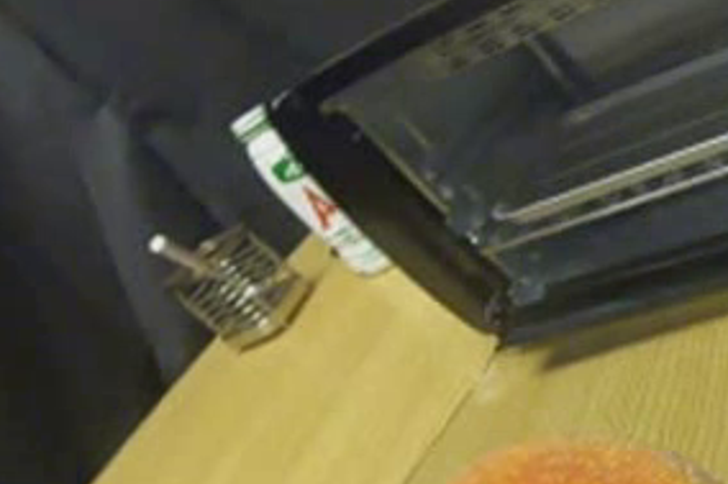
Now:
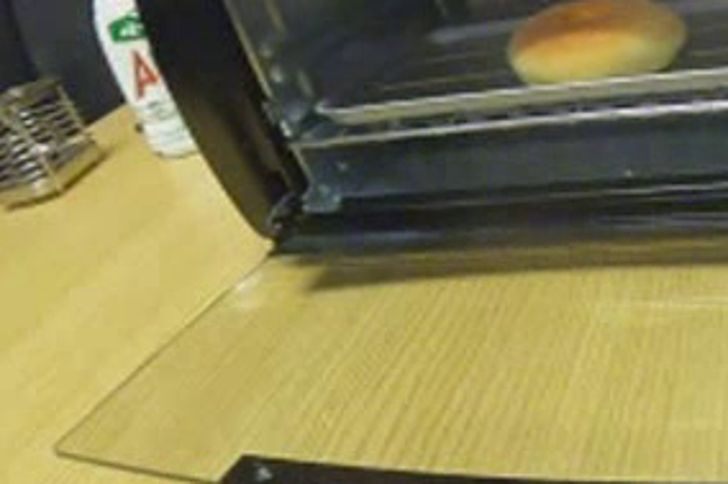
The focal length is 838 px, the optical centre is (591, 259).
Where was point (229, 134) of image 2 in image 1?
[420, 248]
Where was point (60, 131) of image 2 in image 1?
[263, 271]
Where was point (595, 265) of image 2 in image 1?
out of view
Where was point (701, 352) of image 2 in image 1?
out of view
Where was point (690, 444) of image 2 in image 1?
out of view
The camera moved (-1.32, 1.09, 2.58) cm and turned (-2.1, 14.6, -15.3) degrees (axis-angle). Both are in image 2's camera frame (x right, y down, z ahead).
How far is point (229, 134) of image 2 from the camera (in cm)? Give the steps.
Same point in image 1: (420, 248)
Lens distortion: too large to triangulate
Depth ≈ 32.3 cm
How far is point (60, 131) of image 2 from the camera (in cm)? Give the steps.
Same point in image 1: (263, 271)
Lens distortion: too large to triangulate
Depth ≈ 60.2 cm
